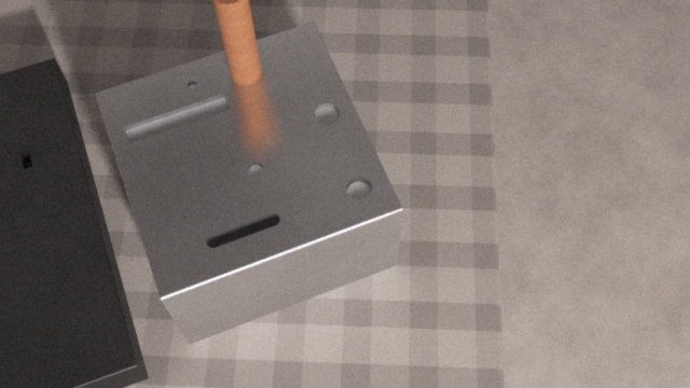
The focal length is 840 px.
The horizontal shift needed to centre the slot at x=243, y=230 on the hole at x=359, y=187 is 58 mm.
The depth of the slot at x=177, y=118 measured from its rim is 3 mm.
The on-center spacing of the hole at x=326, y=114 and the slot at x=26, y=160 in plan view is 167 mm.
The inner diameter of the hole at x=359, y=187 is 12 mm.
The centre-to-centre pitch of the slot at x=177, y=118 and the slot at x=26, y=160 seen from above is 93 mm.
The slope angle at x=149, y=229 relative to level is 0°.
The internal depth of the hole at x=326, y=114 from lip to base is 3 mm.
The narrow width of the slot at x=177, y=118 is 10 mm.
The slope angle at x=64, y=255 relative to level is 0°.
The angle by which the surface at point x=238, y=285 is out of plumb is 0°.
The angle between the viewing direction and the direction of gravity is 26°.
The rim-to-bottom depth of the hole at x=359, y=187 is 6 mm.
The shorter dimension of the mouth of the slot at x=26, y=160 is 5 mm.
